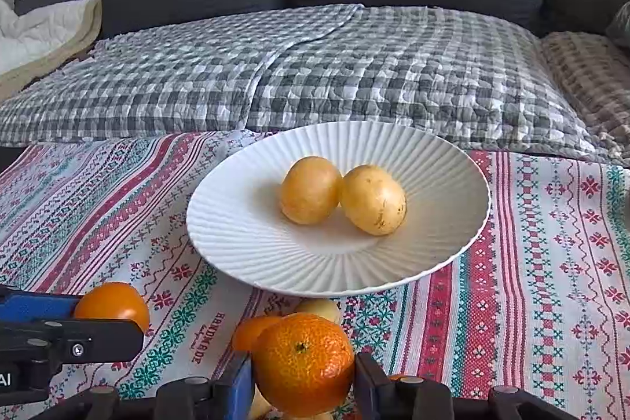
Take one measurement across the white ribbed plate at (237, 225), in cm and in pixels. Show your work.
Real size ≈ 20.6 cm
Edge pixels: (186, 220), (489, 197)
Size in pixels = sqrt((489 - 186)^2 + (220 - 197)^2) = 304 px
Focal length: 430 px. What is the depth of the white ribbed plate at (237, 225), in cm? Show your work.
Depth = focal length * real size / size in pixels = 430 * 20.6 / 304 = 29.1 cm
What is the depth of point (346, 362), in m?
0.130
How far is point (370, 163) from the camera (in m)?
0.351
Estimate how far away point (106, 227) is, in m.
0.356
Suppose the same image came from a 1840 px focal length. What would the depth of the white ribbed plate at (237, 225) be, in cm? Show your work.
Depth = focal length * real size / size in pixels = 1840 * 20.6 / 304 = 124.7 cm
